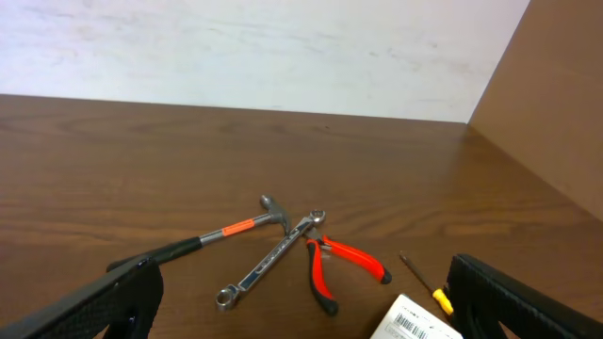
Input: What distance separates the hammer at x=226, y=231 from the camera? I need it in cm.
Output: ~32.0 cm
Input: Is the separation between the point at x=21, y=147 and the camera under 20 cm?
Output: no
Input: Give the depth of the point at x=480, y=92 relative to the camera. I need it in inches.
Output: ~26.0 in
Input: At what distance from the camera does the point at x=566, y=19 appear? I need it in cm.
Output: ~50.0 cm
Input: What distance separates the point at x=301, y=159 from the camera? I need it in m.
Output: ~0.474 m
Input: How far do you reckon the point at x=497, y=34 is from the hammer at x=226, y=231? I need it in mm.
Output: ~631 mm
